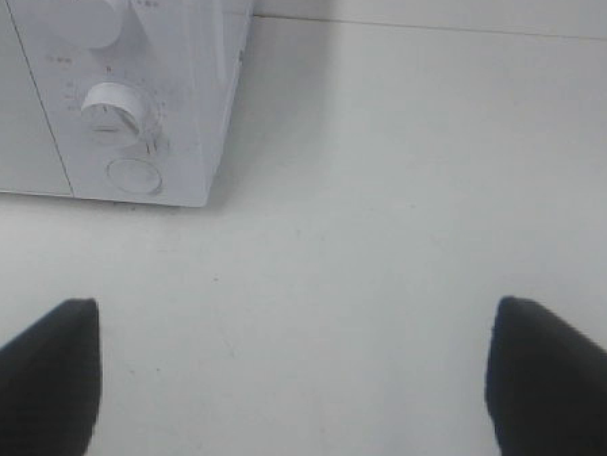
<question>Between point (358, 340) and point (381, 79), how far is it in inches? No need to be exact. Return JSON.</question>
<answer>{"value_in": 10}</answer>
<question>Point (300, 437) and point (560, 76): which of them is farther from the lens? Return JSON.</question>
<answer>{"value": "point (560, 76)"}</answer>
<question>Report the depth value at point (131, 91). Give it in inches. No need to be exact. Return JSON.</question>
<answer>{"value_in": 15}</answer>
